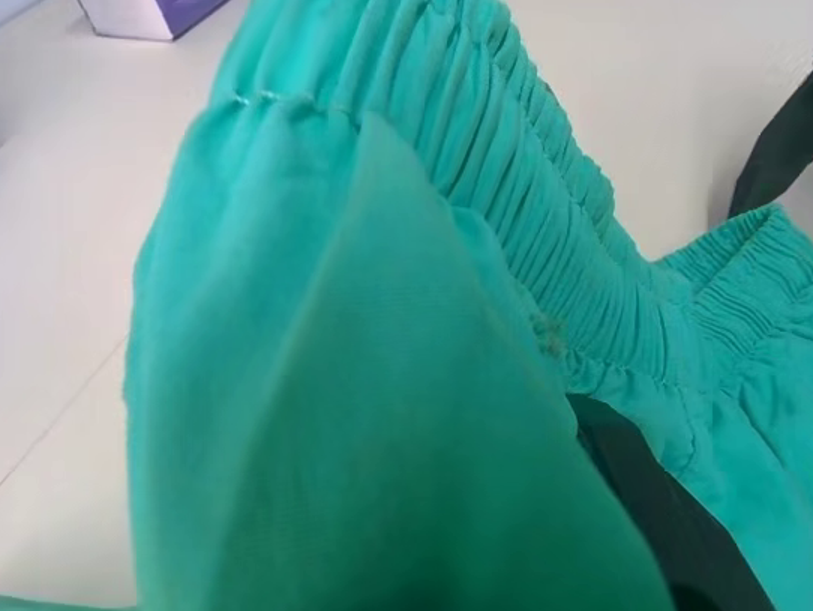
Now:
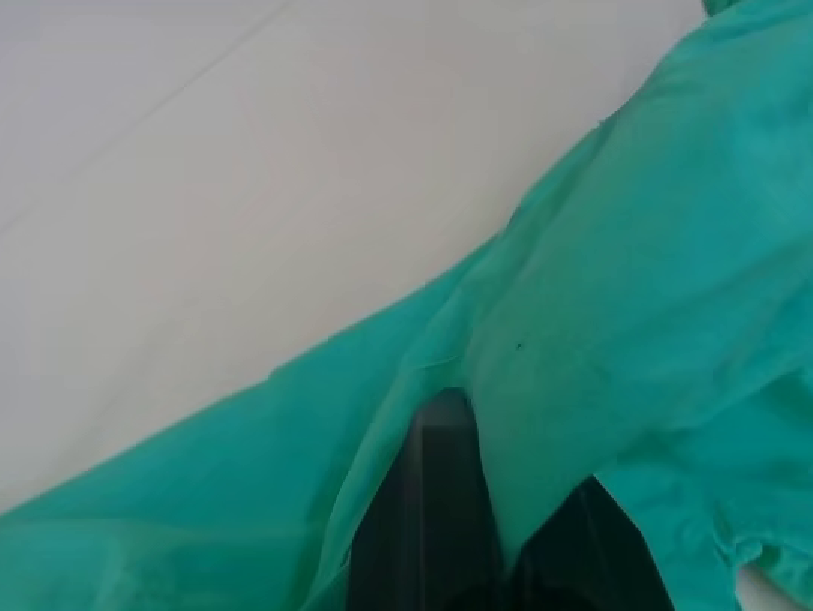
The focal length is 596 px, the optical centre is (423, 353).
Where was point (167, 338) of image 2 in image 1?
hidden
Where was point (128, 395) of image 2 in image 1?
hidden
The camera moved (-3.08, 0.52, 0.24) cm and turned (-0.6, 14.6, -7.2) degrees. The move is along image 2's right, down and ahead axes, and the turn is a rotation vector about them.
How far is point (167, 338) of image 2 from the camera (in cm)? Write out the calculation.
Same point in image 1: hidden, so can't triangulate
Depth by eye ≈ 20.9 cm
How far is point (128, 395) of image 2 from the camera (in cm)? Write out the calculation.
Same point in image 1: hidden, so can't triangulate
Depth by eye ≈ 19.3 cm
